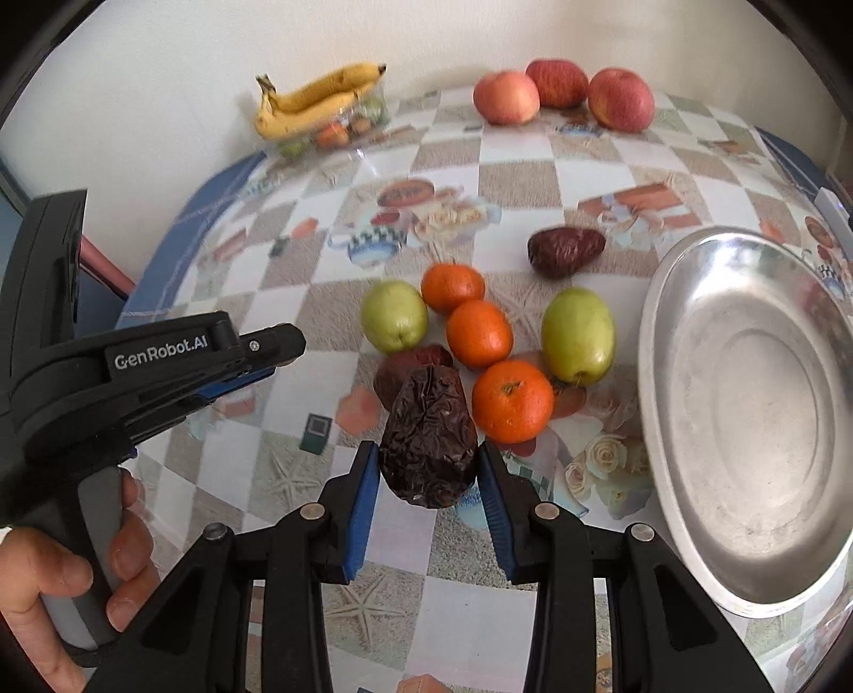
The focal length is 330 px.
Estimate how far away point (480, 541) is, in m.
0.144
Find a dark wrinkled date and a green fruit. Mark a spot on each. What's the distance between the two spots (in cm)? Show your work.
Dark wrinkled date: at (429, 443), depth ≈ 11.1 cm
Green fruit: at (395, 317), depth ≈ 17.1 cm
Offset across the image ≈ 5.5 cm
Depth offset = 17.1 − 11.1 = 6.0 cm
Distance = √(offset across the image² + depth offset²) = √(5.5² + 6.0²) = 8.1 cm
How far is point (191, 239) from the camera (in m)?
0.407
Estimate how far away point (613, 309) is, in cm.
17.2
